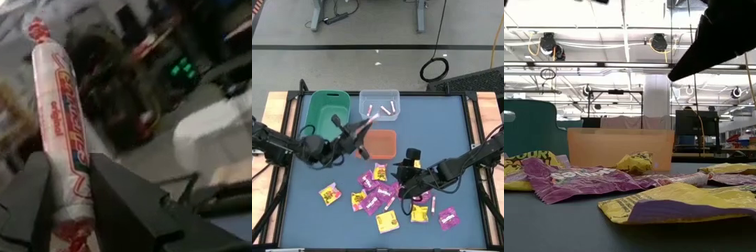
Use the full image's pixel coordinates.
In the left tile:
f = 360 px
1. What's nearer the camera in this picture, the thin pink-white stick candy at pixel (58,121) or pixel (157,198)?
pixel (157,198)
2. Between pixel (222,219) and pixel (222,114), which is at greater depth?
pixel (222,114)
3. Pixel (198,228) is less than 20 centimetres from camera, true? Reply YES or NO.
YES
